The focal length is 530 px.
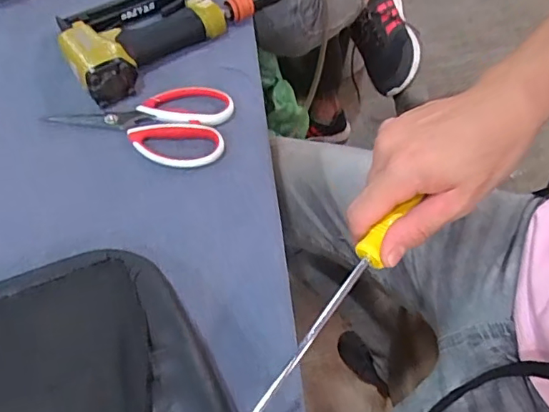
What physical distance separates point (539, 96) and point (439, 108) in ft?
0.20

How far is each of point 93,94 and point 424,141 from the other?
351 mm

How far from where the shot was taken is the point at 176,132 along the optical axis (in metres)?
0.52

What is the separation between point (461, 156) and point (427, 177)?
0.95 inches

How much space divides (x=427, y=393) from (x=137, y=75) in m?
0.44

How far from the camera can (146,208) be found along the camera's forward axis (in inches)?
18.85

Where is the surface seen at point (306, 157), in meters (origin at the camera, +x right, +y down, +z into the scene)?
(0.039, -0.059, 0.637)

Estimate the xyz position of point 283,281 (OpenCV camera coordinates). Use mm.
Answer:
(8, 63, 443)

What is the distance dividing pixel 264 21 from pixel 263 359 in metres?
0.46

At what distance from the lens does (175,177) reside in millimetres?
496

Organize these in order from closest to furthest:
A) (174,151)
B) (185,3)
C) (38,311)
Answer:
(38,311)
(174,151)
(185,3)

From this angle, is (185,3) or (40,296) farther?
(185,3)

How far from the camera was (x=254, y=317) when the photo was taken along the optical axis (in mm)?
417

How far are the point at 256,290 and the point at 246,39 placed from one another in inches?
12.36

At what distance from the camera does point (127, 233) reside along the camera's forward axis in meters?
0.46

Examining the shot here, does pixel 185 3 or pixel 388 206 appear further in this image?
pixel 185 3

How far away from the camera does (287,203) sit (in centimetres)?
60.7

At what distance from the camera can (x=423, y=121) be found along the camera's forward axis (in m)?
0.35

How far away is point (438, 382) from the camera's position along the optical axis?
495mm

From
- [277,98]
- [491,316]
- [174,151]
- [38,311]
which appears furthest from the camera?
[277,98]

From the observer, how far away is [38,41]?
0.62m

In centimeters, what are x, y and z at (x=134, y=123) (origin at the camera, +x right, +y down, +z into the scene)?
(-14.0, -8.2, 53.2)

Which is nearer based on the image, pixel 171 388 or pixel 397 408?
pixel 171 388
